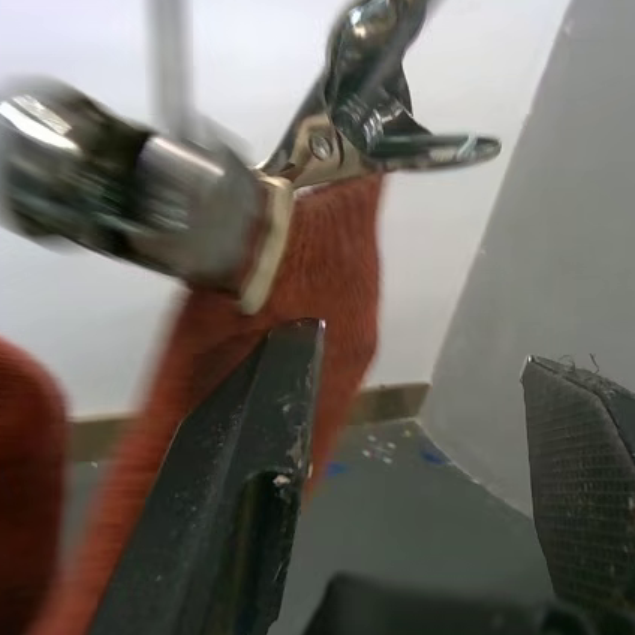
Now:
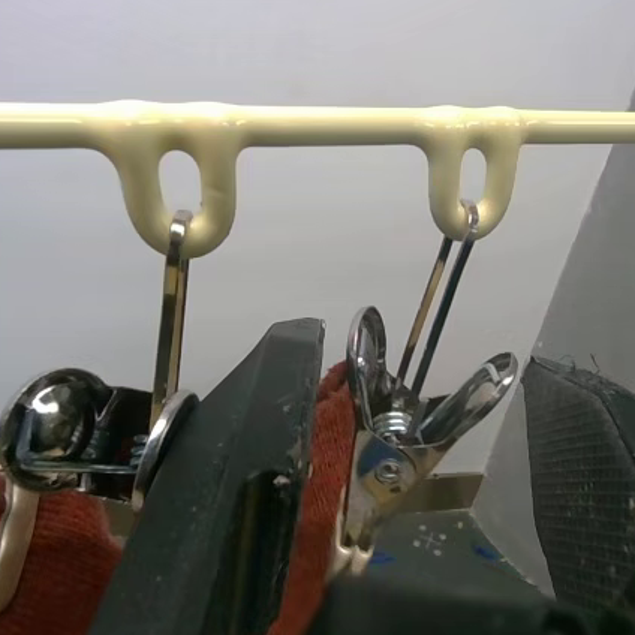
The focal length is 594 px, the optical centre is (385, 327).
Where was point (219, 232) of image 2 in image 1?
moved
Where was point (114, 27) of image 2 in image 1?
out of view
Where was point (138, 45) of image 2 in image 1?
out of view
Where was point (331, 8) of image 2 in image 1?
out of view
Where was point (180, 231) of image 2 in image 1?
moved
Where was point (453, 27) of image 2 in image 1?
out of view
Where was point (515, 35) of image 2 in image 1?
out of view
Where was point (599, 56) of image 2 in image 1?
out of view
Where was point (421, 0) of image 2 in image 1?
out of view
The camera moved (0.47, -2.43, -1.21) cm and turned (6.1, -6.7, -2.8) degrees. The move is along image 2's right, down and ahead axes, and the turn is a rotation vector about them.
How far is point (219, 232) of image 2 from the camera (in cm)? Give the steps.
In image 1: it moved, so can't triangulate
Estimated depth ≈ 9.4 cm
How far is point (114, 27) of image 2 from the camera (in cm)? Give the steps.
In image 1: out of view, so can't triangulate
Estimated depth ≈ 51.9 cm
